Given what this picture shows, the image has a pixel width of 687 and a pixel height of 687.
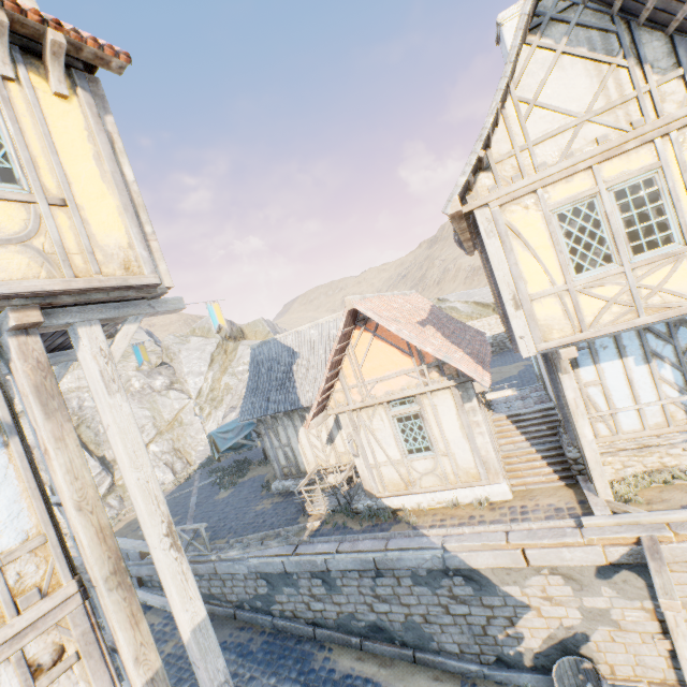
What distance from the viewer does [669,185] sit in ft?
18.2

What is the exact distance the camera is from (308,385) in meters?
13.9

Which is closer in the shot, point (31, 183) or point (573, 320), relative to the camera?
point (31, 183)

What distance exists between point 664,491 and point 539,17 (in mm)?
9639

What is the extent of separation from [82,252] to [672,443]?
11.6 m

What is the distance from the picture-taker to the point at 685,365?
7.50 m

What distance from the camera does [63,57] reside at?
404 centimetres

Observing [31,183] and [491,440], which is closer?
[31,183]

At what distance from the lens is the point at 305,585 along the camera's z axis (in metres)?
9.77

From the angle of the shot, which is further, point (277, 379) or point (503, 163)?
point (277, 379)

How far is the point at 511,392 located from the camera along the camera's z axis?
346 inches

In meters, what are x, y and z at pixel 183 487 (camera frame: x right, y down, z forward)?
(-9.56, 8.60, 20.45)

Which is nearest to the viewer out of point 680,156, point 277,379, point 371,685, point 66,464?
point 66,464

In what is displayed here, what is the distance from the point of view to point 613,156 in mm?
5723

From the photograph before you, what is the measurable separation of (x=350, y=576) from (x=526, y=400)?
7719mm

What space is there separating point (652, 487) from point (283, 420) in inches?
456

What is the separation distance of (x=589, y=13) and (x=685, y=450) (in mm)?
8858

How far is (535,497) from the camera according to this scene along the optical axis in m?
8.77

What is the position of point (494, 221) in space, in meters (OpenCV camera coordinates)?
(2.87, -2.32, 6.54)

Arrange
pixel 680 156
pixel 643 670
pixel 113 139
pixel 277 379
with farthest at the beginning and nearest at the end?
pixel 277 379
pixel 643 670
pixel 680 156
pixel 113 139

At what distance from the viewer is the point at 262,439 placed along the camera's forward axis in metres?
15.4

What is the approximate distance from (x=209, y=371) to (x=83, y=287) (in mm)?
34140

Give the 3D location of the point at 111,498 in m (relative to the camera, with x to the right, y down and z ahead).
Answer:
(-21.11, 14.09, 31.20)
